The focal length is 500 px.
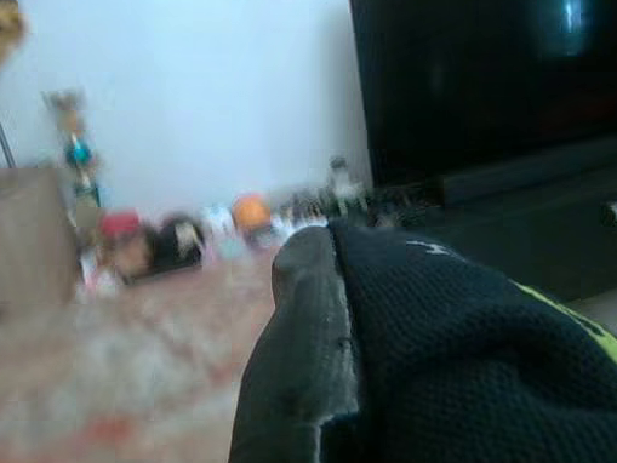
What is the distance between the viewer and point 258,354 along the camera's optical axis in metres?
0.075

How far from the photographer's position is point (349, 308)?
72 mm

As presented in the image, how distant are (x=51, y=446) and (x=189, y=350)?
0.483ft

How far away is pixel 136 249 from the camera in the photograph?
124.8 cm

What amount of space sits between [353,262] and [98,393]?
0.476 m

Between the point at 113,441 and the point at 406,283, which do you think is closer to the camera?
the point at 406,283

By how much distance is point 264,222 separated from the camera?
1.313m

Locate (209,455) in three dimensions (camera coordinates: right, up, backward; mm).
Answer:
(-73, -166, -376)

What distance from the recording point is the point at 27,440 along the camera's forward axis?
434mm

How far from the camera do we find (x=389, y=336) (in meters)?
0.064

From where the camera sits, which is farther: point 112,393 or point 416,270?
point 112,393

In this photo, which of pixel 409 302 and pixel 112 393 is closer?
pixel 409 302

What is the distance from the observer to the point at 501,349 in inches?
2.44

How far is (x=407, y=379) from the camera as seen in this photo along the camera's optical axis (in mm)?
61

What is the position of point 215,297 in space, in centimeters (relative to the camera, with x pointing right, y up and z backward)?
(-11.9, -8.4, -64.0)

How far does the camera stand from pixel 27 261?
0.913m

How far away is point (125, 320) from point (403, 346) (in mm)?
621

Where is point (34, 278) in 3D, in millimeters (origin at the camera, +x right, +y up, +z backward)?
(-508, -86, -925)

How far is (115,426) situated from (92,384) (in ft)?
0.274

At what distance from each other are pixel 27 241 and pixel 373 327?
3.345 ft

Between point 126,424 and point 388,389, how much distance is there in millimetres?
428
